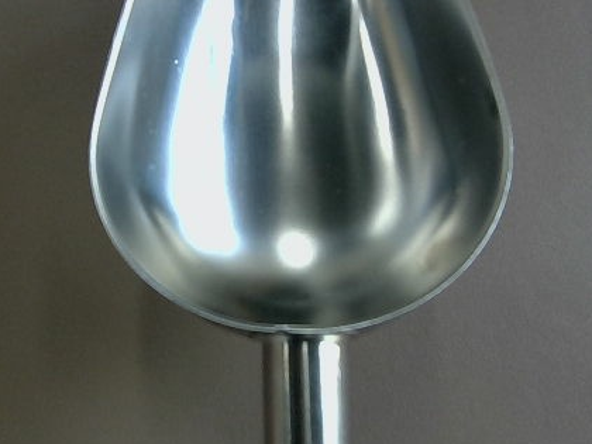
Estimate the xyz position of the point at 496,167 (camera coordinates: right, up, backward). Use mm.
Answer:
(45, 12, -149)

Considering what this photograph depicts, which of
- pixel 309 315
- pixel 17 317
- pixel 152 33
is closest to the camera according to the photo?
pixel 309 315

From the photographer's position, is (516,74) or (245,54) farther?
(516,74)

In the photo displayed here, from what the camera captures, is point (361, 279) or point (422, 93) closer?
point (361, 279)

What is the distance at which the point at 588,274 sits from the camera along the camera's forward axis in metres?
0.225

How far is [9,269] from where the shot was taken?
0.711ft

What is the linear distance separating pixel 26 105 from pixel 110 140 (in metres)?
0.110

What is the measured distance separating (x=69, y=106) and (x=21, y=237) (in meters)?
0.049

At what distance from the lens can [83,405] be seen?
21.3cm

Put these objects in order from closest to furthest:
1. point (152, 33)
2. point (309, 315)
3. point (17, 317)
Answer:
point (309, 315), point (152, 33), point (17, 317)

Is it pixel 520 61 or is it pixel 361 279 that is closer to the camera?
pixel 361 279

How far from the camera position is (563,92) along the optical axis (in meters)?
0.231

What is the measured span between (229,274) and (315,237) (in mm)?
20

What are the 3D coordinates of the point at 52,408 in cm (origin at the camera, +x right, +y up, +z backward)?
(-8.1, -6.2, -21.2)

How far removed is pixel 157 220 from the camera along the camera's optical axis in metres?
0.130

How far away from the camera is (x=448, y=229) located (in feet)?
0.455

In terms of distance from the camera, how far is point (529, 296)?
8.79 inches

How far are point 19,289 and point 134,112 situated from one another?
110mm

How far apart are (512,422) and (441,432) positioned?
0.076 feet

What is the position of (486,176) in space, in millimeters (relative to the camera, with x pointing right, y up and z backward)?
(42, 10, -146)

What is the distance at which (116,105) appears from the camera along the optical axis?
13.6 centimetres

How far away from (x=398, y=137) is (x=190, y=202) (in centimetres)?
4.9

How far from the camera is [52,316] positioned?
8.49 inches
